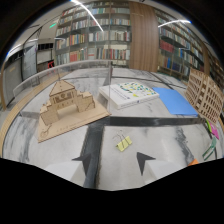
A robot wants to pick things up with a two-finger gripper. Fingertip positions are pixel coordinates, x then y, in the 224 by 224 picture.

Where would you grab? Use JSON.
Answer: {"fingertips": [[119, 139], [130, 150]]}

